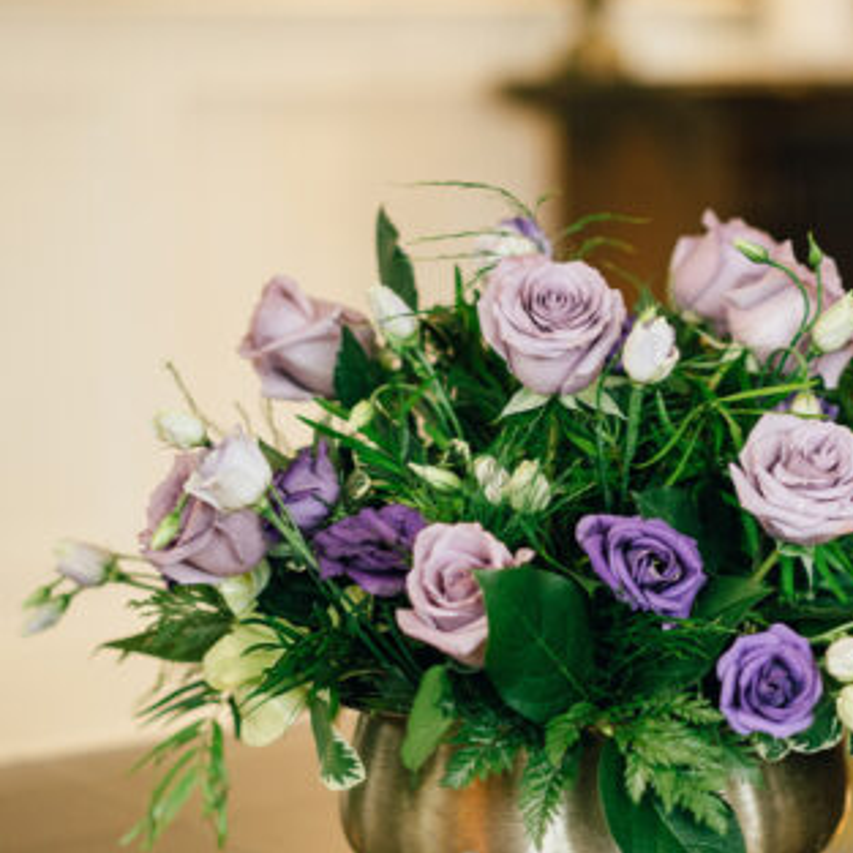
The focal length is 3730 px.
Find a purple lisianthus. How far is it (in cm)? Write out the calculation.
Position in the image: (644, 562)
Edge pixels: (579, 524), (696, 595)
Span in the image = √((696 - 579)² + (595 - 524)²) = 137 px
Actual span ≈ 5.0 cm
Depth = focal length × actual span / span in the image = 3730 × 5.0 / 137 = 136.1 cm
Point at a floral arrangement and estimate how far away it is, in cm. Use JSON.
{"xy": [600, 546], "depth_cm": 135.6}
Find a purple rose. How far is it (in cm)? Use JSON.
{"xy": [810, 478], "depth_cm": 135.7}
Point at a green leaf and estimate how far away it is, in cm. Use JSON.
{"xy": [674, 848], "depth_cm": 137.1}
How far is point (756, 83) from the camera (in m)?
3.970
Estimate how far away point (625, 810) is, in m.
1.366
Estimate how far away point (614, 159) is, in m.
4.152
